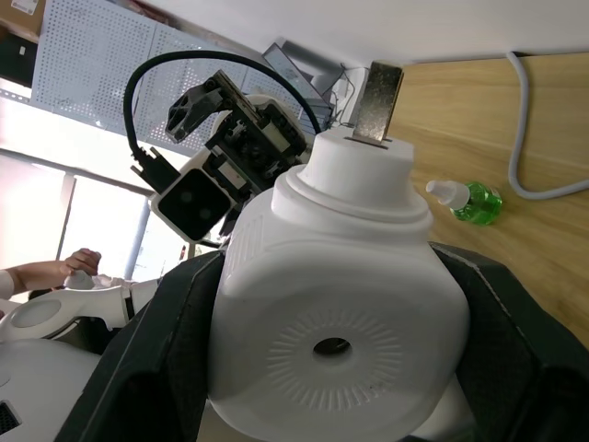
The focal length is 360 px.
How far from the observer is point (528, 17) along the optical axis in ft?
1.170

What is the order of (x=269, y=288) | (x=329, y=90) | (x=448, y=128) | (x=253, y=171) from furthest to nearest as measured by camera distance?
(x=329, y=90) > (x=448, y=128) > (x=253, y=171) > (x=269, y=288)

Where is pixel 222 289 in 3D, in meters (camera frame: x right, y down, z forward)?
(-0.014, 0.014, 0.073)

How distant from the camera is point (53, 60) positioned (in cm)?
114.8

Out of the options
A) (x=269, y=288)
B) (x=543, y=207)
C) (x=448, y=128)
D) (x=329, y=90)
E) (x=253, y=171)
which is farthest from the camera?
(x=329, y=90)

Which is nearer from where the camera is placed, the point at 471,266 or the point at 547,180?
the point at 471,266

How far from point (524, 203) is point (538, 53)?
0.662ft

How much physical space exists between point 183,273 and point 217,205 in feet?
0.599

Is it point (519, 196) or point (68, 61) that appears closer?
point (519, 196)

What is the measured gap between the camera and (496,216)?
0.380m

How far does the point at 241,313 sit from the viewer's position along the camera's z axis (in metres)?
0.071

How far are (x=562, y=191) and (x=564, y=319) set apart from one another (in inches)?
4.42

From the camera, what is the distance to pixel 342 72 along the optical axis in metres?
1.011

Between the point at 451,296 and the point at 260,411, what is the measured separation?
5.0 centimetres

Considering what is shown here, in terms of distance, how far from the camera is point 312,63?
1.002m

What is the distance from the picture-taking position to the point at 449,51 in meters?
0.545

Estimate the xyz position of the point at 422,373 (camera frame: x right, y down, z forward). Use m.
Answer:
(0.029, 0.034, 0.080)

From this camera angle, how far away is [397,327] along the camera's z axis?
75 mm

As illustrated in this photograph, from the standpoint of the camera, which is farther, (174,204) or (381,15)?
(381,15)

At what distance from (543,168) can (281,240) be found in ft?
1.224

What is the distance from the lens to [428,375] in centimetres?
8.0

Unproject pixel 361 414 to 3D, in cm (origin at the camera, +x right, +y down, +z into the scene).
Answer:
(1.6, 4.6, 8.6)
